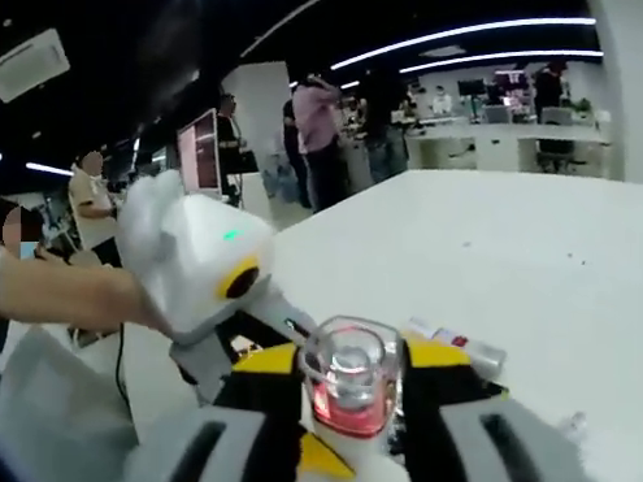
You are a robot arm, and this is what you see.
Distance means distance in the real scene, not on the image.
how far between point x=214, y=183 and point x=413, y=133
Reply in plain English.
As the crow flies, point x=214, y=183 to point x=413, y=133 is 2108 millimetres.
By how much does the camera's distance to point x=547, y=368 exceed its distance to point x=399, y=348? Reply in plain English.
In this image, point x=547, y=368 is behind point x=399, y=348 by roughly 81 millimetres.
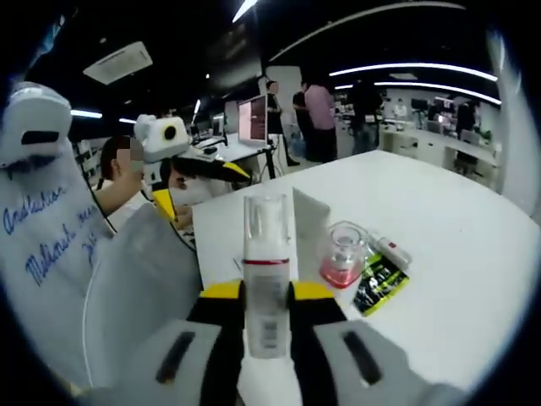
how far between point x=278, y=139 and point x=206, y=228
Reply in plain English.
As the crow flies, point x=278, y=139 to point x=206, y=228 is 1833 millimetres.
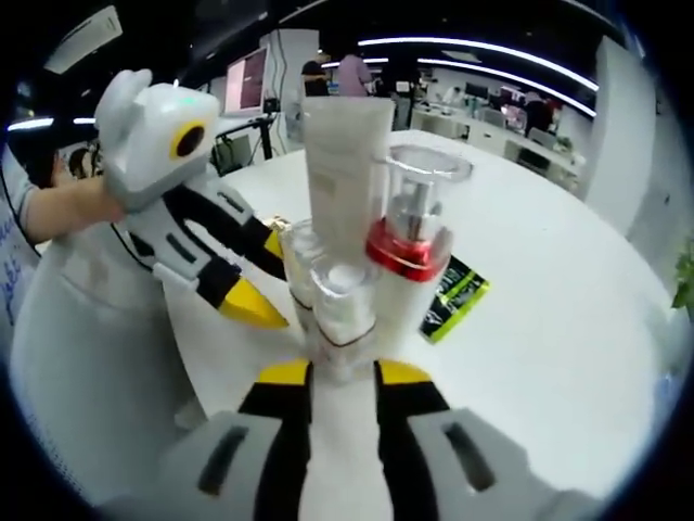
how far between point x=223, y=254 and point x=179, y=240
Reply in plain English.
As the crow flies, point x=223, y=254 to point x=179, y=240 is 190 millimetres.
